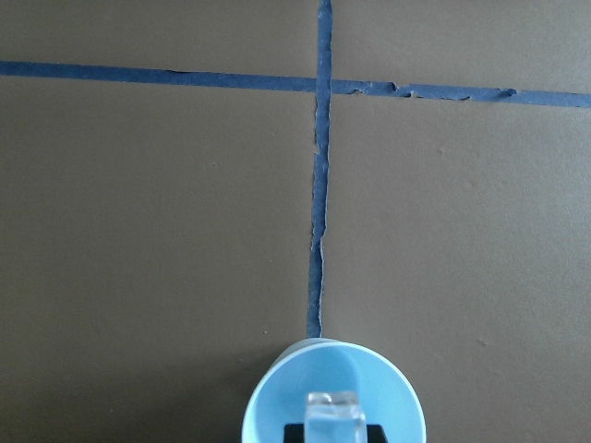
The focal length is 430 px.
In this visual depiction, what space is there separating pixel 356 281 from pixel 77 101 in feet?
0.701

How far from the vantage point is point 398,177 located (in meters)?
0.279

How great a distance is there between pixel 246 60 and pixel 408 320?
199mm

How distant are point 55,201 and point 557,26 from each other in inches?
14.07

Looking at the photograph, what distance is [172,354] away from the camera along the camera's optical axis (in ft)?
0.849

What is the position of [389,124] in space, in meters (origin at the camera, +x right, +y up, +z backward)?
(0.061, 0.064, -0.283)

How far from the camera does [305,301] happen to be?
10.50 inches

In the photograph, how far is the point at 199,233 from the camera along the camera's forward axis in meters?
0.269

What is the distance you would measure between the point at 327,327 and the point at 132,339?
11.9cm

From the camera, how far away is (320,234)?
27.2 centimetres

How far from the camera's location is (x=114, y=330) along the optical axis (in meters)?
0.259

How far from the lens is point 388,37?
291 mm

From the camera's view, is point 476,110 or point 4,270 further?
point 476,110

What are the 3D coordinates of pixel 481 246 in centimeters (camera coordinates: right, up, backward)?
(12.0, -1.7, -27.6)

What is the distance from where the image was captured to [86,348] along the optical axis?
0.257 m

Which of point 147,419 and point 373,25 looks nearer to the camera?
point 147,419

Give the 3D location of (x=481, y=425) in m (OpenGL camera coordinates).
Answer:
(0.114, -0.126, -0.263)

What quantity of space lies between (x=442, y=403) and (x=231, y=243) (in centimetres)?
16.4

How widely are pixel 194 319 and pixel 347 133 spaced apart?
6.06 inches

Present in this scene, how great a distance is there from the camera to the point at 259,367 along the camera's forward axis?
26.0 centimetres
